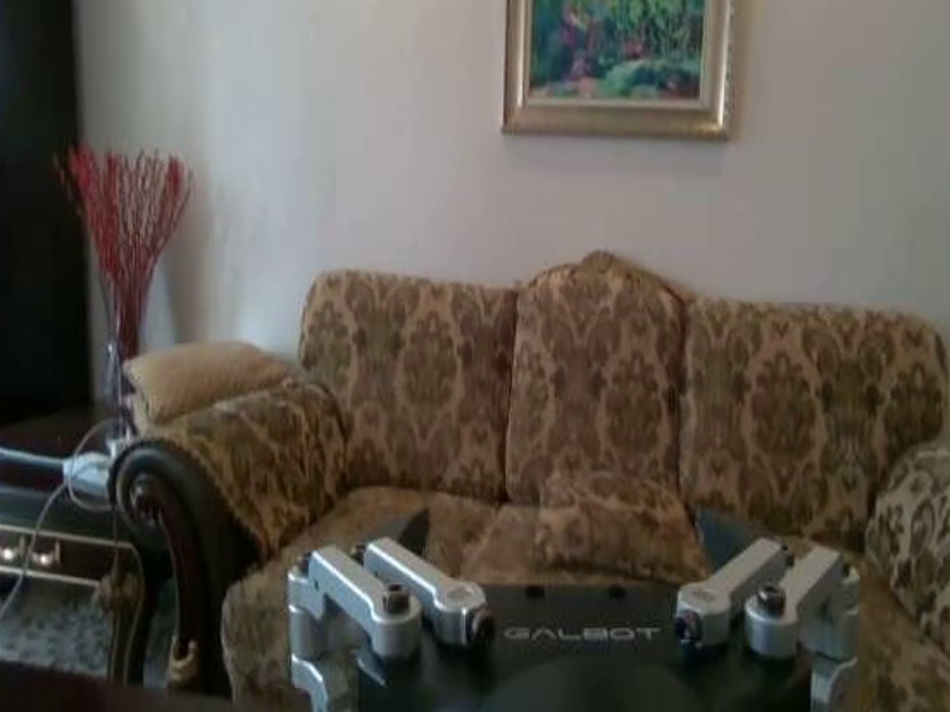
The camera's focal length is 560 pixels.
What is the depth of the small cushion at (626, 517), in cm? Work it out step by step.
Real size ≈ 23.7 cm
Endpoints: (619, 571), (633, 475)
Size in pixels = sqrt((633 - 619)^2 + (571 - 475)^2) = 97 px
Depth = focal length * real size / size in pixels = 560 * 23.7 / 97 = 136.8 cm
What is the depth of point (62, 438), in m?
1.792
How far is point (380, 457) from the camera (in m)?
1.826
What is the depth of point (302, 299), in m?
2.217
